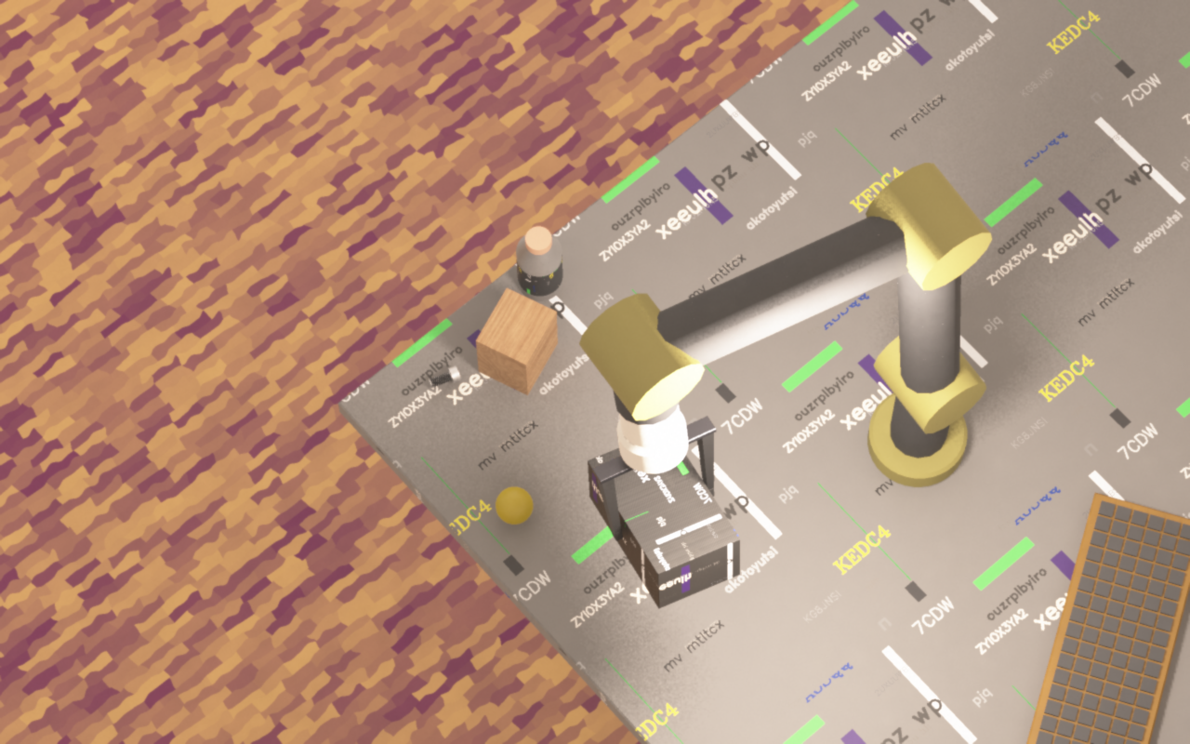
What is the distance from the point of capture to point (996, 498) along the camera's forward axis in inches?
158.45

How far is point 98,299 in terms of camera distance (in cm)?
516.0

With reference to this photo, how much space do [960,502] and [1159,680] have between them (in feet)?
0.996

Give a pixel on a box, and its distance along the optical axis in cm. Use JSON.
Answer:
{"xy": [670, 530], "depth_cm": 364.5}

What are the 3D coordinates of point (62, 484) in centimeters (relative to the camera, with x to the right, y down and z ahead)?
(-76.2, 16.2, 504.6)

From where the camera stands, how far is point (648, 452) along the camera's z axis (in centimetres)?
354.9

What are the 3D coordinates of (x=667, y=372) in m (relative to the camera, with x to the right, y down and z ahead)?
(0.070, 0.000, 3.423)

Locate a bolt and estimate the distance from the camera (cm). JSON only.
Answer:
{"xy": [446, 377], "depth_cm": 407.2}

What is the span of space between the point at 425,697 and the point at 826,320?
108.2cm

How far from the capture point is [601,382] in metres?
4.083

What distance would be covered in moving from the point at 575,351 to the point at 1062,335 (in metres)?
0.568

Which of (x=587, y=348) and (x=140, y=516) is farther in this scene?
(x=140, y=516)

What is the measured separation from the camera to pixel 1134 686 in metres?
3.917

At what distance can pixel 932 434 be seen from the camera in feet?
12.948

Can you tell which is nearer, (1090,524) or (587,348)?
(587,348)

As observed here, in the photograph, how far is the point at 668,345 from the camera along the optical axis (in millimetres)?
3440

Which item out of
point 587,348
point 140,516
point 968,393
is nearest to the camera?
point 587,348

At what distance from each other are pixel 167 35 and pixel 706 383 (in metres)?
1.561

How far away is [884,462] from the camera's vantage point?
4.007 metres
